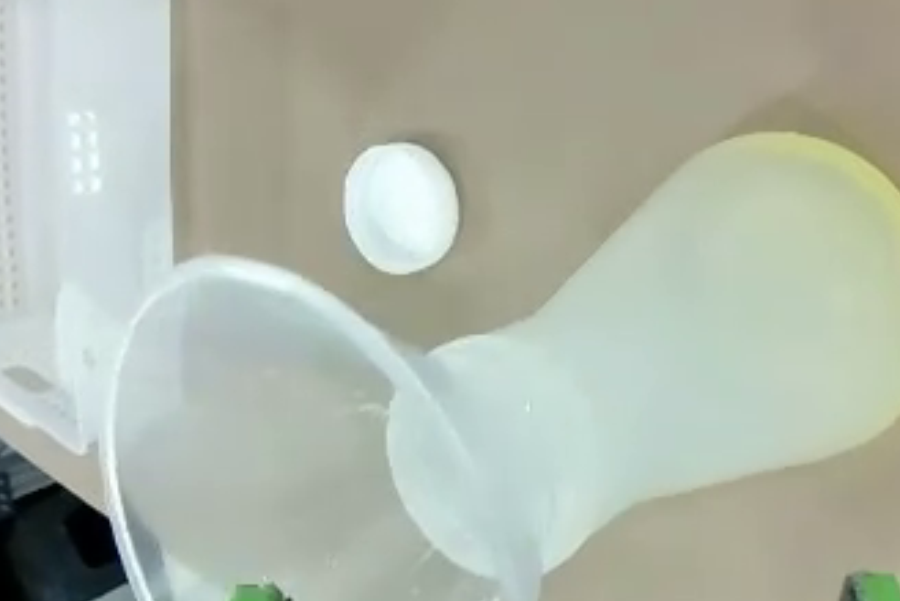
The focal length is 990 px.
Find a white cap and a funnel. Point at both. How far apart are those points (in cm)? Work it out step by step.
White cap: pixel (401, 204), depth ≈ 40.4 cm
Funnel: pixel (275, 484), depth ≈ 19.2 cm
Gap across the image ≈ 8.7 cm
Depth gap = 40.4 − 19.2 = 21.2 cm
Straight-line distance = √(gap across the image² + depth gap²) = √(8.7² + 21.2²) = 22.9 cm
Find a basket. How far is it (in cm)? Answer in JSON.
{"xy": [23, 113], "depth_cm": 57.8}
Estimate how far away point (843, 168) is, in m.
0.283
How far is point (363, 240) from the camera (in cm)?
41.4
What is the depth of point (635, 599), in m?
0.390
